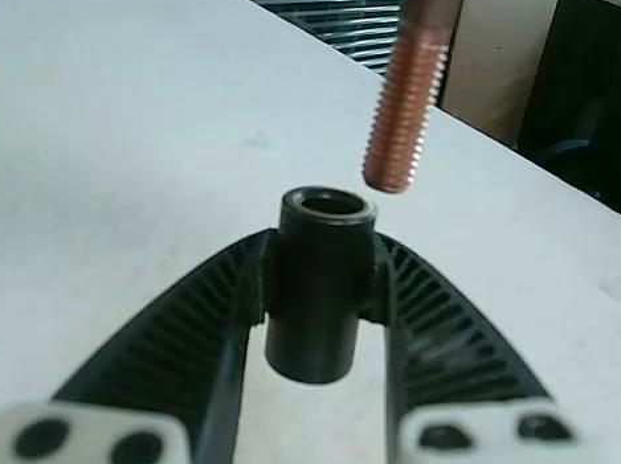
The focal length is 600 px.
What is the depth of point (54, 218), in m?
0.310
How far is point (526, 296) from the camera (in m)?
0.347
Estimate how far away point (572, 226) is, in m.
0.426
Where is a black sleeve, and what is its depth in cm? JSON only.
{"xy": [321, 296], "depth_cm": 12.3}
